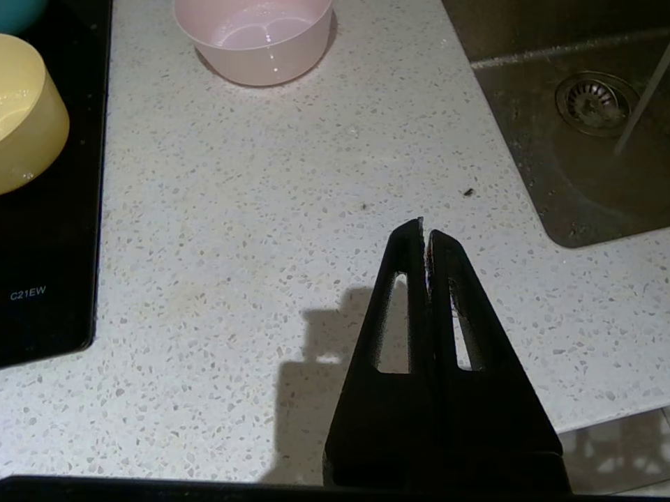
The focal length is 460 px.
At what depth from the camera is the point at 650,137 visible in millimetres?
551

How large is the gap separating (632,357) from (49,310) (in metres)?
0.352

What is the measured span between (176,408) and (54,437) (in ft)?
0.230

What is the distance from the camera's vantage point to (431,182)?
30.8 centimetres

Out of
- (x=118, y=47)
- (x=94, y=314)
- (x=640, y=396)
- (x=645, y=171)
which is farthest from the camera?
(x=645, y=171)

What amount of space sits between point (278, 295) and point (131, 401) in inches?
4.06

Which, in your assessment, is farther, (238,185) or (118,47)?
(118,47)

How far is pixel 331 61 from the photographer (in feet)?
1.220

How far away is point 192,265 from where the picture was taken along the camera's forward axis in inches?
11.97

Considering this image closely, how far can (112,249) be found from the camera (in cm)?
31.8

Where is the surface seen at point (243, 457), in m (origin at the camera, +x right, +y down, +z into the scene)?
(-0.049, 0.112, 0.247)

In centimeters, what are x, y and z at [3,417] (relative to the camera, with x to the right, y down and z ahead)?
(-19.1, 9.7, 27.8)

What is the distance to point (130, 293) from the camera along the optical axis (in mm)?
302

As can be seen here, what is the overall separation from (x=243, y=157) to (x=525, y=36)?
493 mm

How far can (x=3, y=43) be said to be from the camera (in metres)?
0.350

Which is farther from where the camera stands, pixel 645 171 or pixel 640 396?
pixel 645 171

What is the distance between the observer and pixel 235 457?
0.248 meters

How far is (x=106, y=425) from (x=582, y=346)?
27.5cm

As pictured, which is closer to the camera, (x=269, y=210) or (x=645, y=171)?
(x=269, y=210)

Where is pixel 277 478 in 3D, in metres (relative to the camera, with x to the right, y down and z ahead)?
(-0.030, 0.120, 0.239)

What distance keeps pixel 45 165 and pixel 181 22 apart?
5.83 inches

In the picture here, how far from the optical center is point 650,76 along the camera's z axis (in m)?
0.599

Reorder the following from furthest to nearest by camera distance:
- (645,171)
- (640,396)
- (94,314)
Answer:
(645,171) → (94,314) → (640,396)
